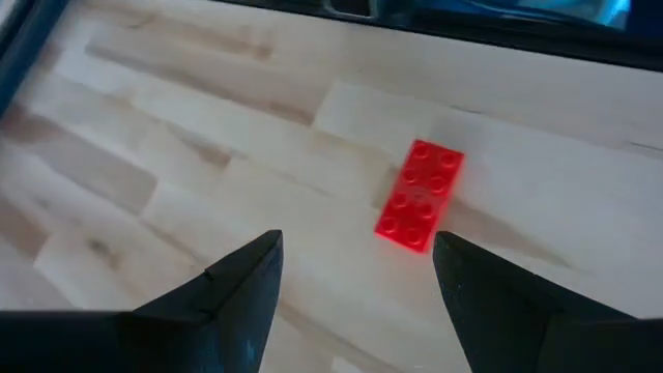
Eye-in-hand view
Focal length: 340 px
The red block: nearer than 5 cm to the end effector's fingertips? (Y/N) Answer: N
